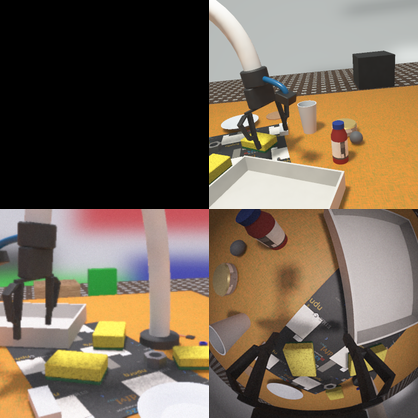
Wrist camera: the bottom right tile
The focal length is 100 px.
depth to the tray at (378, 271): 0.155 metres
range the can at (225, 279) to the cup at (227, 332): 0.120 metres
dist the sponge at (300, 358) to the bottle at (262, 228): 0.241 metres
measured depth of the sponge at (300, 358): 0.193 metres
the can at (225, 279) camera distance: 0.140 metres
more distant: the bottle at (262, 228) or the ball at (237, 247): The ball
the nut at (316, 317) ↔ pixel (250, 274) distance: 0.175 metres
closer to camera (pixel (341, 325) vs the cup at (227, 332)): The cup at (227, 332)
